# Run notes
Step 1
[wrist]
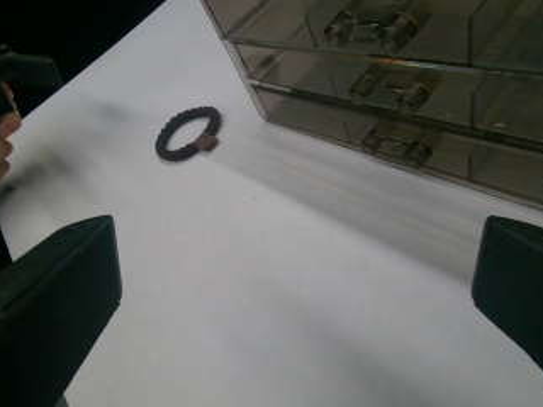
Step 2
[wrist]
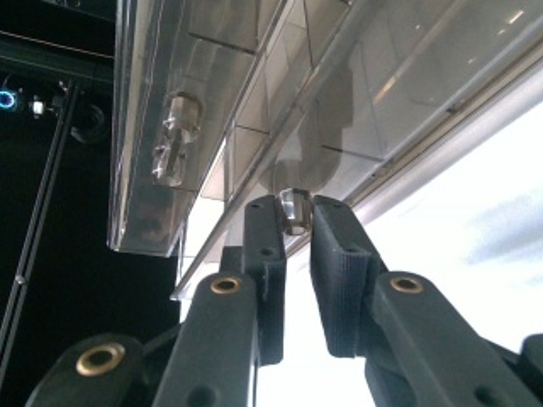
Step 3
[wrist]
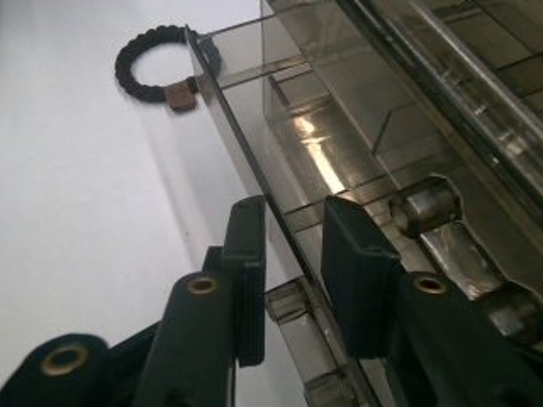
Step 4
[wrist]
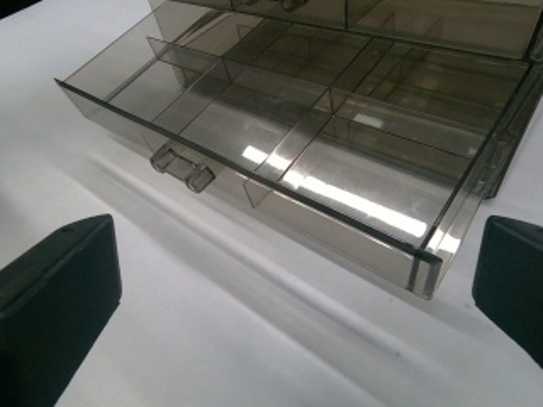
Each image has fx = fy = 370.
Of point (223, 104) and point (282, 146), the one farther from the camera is point (223, 104).
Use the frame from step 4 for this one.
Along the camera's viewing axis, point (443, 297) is 6.2 inches out.
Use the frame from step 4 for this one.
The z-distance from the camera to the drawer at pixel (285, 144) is 9.3 inches.
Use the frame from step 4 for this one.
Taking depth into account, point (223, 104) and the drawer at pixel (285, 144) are 2.7 inches apart.
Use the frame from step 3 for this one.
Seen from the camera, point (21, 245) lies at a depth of 6.6 inches.
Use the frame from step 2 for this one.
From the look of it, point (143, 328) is 51.6 inches from the camera.
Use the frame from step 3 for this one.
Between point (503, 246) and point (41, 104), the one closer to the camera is point (503, 246).
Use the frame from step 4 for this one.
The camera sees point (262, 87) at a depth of 9.2 inches.
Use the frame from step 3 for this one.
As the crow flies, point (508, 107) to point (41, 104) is 8.9 inches.
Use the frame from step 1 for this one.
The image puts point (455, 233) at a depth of 6.9 inches.
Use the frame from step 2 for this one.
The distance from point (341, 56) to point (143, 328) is 55.2 inches.
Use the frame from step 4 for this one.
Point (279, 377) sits 5.8 inches from the camera.
